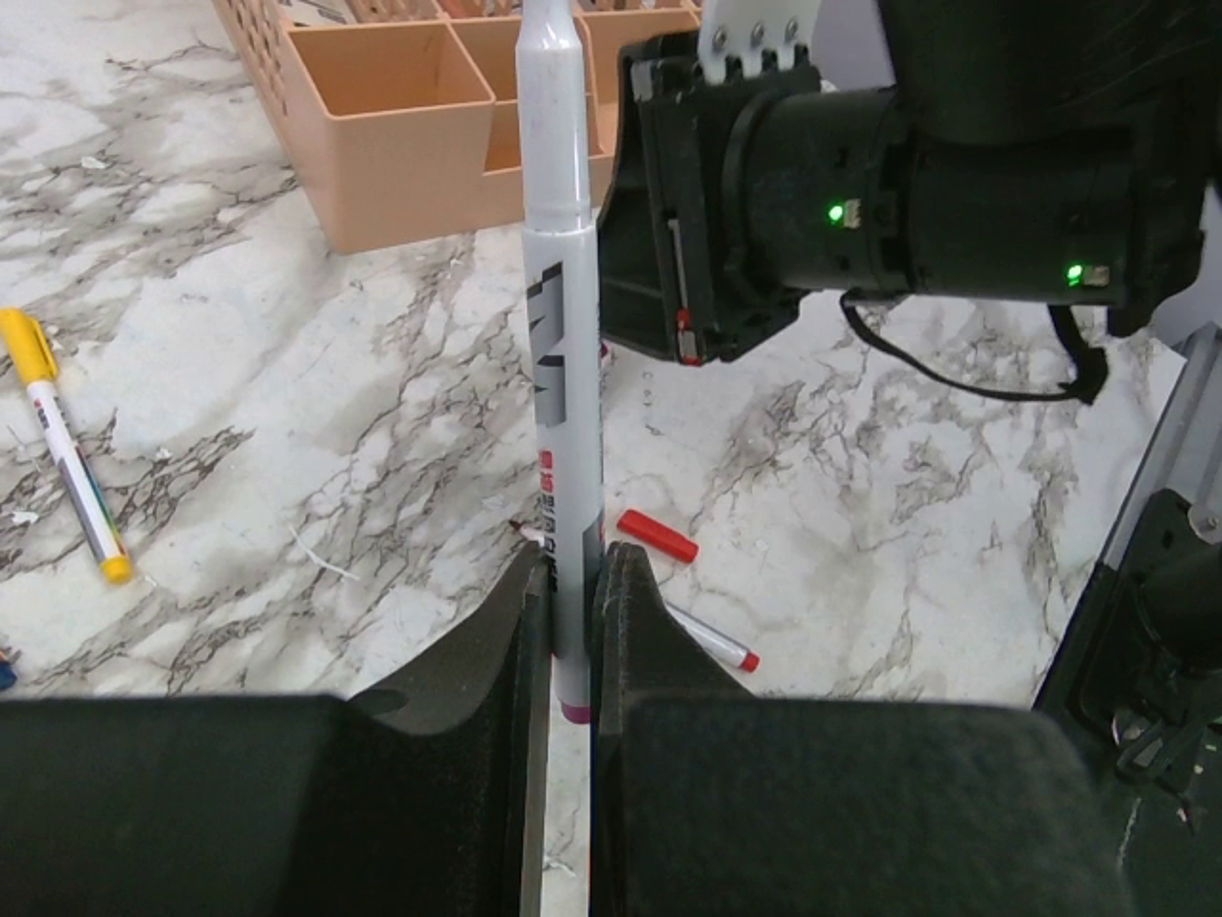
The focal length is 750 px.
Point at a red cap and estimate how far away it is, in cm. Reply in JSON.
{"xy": [634, 524], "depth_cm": 37.0}
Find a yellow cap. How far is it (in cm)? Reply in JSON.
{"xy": [20, 329], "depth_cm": 32.8}
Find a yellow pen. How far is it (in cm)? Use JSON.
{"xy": [35, 367], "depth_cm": 32.3}
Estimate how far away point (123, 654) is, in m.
0.289
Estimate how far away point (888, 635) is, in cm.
39.0
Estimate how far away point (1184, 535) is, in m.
0.479
